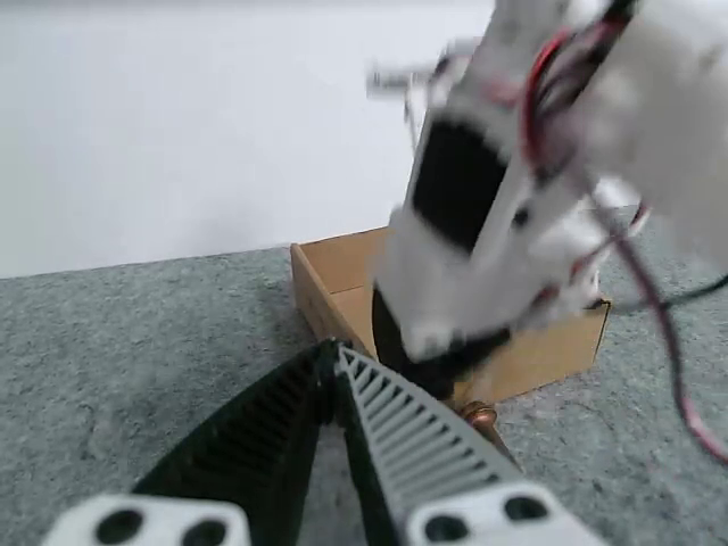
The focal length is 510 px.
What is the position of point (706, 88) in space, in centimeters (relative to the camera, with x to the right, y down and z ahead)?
(7.0, -3.8, 10.4)

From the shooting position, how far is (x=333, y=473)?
0.259 meters

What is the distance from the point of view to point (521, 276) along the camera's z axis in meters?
0.154

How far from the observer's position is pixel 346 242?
0.383 m

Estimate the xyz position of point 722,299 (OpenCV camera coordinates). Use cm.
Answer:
(26.8, 2.0, 38.4)

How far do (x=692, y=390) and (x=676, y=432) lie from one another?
0.135 feet

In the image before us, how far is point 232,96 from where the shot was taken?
0.412 m

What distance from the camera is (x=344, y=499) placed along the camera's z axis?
0.246 m

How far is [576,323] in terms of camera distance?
291mm

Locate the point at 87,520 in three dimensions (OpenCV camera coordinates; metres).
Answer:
(-0.036, 0.032, 0.067)

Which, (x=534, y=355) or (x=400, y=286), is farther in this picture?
(x=534, y=355)

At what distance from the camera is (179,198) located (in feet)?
1.456

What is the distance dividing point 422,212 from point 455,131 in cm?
2.8

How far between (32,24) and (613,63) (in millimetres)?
403

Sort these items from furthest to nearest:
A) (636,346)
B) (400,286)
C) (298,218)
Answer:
(298,218)
(636,346)
(400,286)

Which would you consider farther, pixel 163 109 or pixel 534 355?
pixel 163 109

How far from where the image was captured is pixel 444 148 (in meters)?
0.149

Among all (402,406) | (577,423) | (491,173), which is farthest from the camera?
(577,423)

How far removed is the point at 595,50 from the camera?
11.6 cm

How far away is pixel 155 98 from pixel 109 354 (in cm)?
19.9

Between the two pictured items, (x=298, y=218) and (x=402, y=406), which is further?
(x=298, y=218)

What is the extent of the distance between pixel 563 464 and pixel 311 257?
0.211 m
